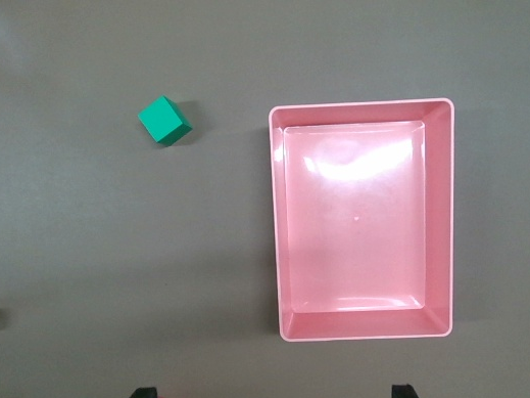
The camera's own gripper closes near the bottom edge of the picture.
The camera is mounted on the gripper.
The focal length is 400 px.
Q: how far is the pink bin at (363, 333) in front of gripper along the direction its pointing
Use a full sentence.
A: In the pointing direction, the distance still to close between the jaws and the pink bin at (363, 333) is 0.401 m.
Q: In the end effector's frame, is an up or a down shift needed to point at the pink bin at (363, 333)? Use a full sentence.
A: For pointing at the pink bin at (363, 333), the required vertical shift in the tool frame is down.
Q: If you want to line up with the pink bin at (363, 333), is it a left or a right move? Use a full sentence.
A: In the photo, the pink bin at (363, 333) is found to the right of the gripper.
